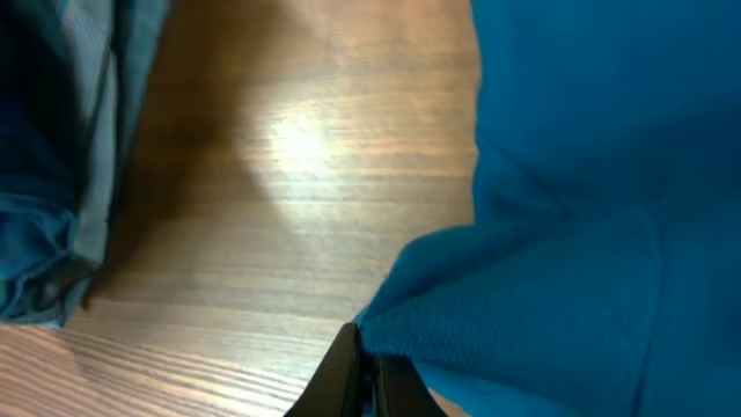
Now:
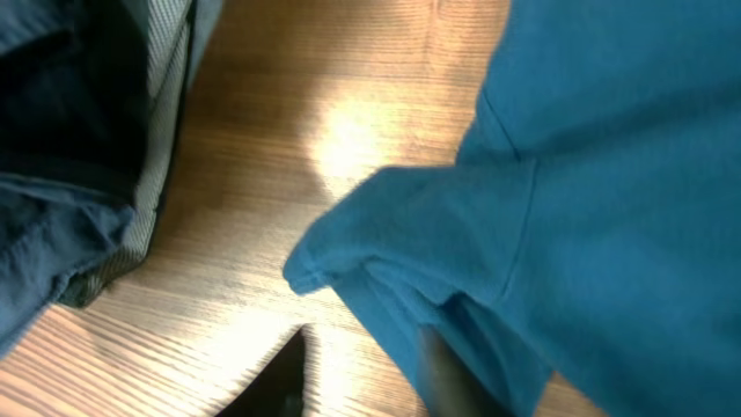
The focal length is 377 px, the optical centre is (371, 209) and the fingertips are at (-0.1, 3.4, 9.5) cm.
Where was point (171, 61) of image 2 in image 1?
[103, 86]
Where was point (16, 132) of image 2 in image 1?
out of view
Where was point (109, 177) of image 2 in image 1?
[43, 185]
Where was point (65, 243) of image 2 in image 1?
[15, 249]
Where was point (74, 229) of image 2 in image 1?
[25, 238]
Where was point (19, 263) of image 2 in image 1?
out of view
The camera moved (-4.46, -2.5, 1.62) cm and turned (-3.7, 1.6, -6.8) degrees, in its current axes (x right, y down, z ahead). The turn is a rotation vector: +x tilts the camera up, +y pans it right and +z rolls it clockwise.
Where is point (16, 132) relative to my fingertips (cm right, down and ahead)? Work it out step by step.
In image 1: out of view, so can't triangulate
Estimated depth ≈ 12.5 cm
Right of the camera = (x − centre x) × depth / focal length = (16 − 371) × 12.5 / 377 = -11.8 cm
Down from the camera = (y − centre y) × depth / focal length = (132 − 209) × 12.5 / 377 = -2.6 cm
Offset = (right, down, depth) − fingertips = (-11.8, -2.6, 12.5) − (-0.1, 3.4, 9.5) = (-11.7, -6.0, 3.0) cm
Between the fingers? no
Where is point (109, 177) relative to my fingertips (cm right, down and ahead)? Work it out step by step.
In image 1: (43, 185)
Lens distortion: small
Corrected for the turn = (43, 185) rotated by (3.7, -1.6, 6.8) degrees = (28, 119)
Shift in x = 28 − 109 = -81 px
Pixels from centre = 28 − 371 = -343 px
Depth = (focal length × move right − pixels from centre × move ahead) / shift = (377 × (-4.46) − (-343) × 1.62) / (-81) = (-1681.42 − (-555.66)) / (-81) = -1125.76 / (-81) = 13.9 cm
Right of the camera = (x − centre x) × depth / focal length = (109 − 371) × 13.9 / 377 = -9.7 cm
Down from the camera = (y − centre y) × depth / focal length = (177 − 209) × 13.9 / 377 = -1.2 cm
Offset = (right, down, depth) − fingertips = (-9.7, -1.2, 13.9) − (-0.1, 3.4, 9.5) = (-9.6, -4.6, 4.4) cm
Between the fingers? no
